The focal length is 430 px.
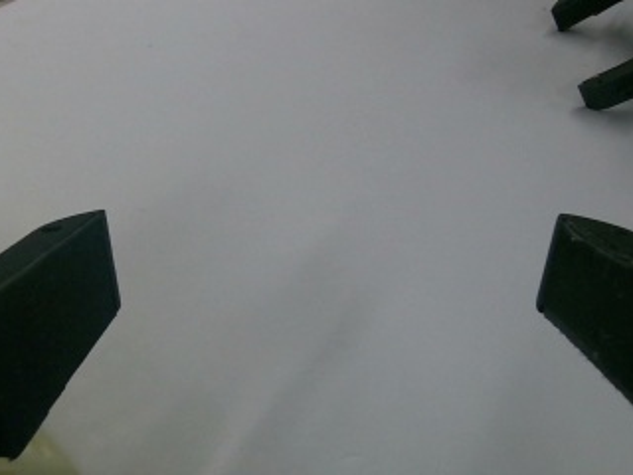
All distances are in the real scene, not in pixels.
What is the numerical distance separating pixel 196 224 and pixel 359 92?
5.70 inches

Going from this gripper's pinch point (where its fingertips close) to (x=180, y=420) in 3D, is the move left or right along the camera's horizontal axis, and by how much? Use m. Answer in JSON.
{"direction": "left", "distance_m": 0.064}

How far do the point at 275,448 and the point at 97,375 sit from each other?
0.087 m

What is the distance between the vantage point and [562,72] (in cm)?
31.8

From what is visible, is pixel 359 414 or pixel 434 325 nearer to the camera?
pixel 359 414

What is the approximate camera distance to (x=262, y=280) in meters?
0.218

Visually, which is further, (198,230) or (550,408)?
(198,230)

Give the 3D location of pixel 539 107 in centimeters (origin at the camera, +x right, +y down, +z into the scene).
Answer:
(15.0, -8.8, 29.5)

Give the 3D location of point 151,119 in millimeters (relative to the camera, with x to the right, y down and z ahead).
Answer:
(-107, -76, 274)

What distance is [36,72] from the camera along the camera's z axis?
29.5 cm

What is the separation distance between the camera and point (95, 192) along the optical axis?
24.2 cm

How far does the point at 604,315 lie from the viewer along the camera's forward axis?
7.5 centimetres

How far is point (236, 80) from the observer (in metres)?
0.296

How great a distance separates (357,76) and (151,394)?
0.238 meters

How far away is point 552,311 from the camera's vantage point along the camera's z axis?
0.285ft

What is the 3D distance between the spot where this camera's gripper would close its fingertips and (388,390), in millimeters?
108

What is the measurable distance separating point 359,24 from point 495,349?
25.9 cm

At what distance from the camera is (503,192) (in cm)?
25.4

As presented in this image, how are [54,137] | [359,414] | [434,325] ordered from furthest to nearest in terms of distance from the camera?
1. [54,137]
2. [434,325]
3. [359,414]

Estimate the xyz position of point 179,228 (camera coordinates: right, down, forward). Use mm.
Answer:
(-75, -5, 232)

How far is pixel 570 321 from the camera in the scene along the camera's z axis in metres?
0.082

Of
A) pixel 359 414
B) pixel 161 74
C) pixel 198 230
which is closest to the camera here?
pixel 359 414

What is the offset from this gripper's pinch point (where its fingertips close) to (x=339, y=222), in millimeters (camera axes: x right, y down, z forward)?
(7, -10, 127)

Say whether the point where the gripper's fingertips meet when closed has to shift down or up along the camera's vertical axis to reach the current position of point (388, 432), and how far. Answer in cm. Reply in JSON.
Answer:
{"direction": "down", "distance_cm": 8.1}

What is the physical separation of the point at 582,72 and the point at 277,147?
0.235m

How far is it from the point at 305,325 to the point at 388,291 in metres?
0.046
